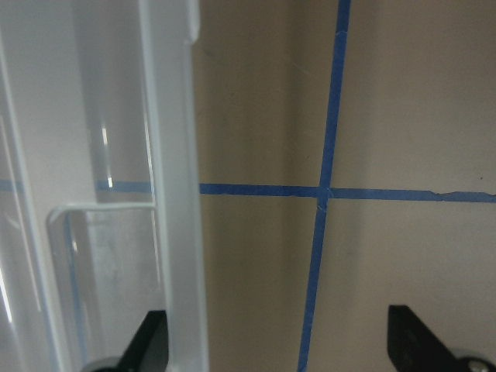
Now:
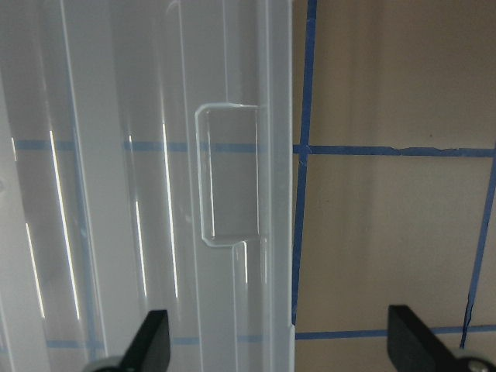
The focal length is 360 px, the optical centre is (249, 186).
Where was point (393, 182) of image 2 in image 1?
[430, 232]
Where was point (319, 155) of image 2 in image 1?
[343, 200]
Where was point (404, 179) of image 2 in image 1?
[444, 229]
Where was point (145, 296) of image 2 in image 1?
hidden
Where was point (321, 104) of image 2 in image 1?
[348, 139]
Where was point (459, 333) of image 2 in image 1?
out of view
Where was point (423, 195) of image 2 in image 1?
[466, 248]
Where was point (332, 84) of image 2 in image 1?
[363, 114]
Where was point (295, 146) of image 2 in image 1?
[314, 188]
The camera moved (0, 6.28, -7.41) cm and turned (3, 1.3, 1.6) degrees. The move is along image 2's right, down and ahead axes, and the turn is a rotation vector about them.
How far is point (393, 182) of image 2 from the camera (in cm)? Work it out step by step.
Same point in image 1: (430, 232)
Lens distortion: small
Without the rotation = (430, 232) rotated by (-3, -1.3, -1.6) degrees = (423, 246)
Shift in y = 246 - 182 = 64 px
Pixels from centre = 246 - 186 = 60 px
Depth = (focal length * move down - pixels from centre * move ahead) / shift = (360 * 6.28 - 60 * (-7.41)) / 64 = (2260.8 - (-444.6)) / 64 = 2705.4 / 64 = 42.3 cm
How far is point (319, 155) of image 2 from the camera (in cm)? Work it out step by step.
Same point in image 1: (343, 200)
Lens distortion: small
Without the rotation = (343, 200) rotated by (-3, -1.3, -1.6) degrees = (335, 216)
Shift in y = 216 - 155 = 61 px
Pixels from centre = 216 - 186 = 30 px
Depth = (focal length * move down - pixels from centre * move ahead) / shift = (360 * 6.28 - 30 * (-7.41)) / 61 = (2260.8 - (-222.3)) / 61 = 2483.1 / 61 = 40.7 cm
